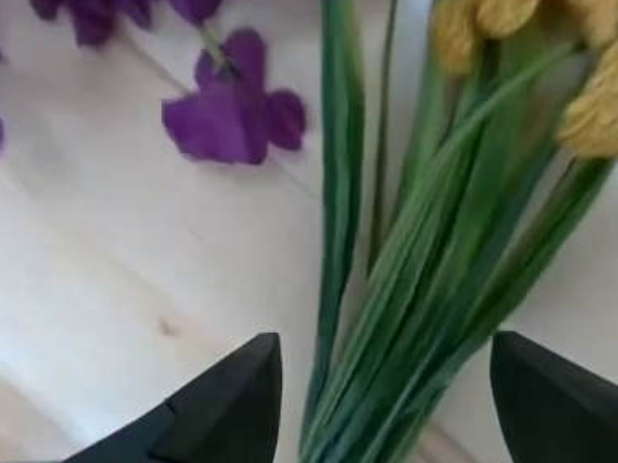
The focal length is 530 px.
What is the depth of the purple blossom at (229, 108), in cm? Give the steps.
Physical size ≈ 2.6 cm
Edge pixels: (199, 60), (263, 162)
Size in the image = √((263 − 199)² + (162 − 60)²) = 120 px
Depth = focal length × physical size ÷ size in the image = 530 × 2.6 ÷ 120 = 11.5 cm
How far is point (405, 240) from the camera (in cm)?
10.4
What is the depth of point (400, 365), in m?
0.111
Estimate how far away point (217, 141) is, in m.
0.119
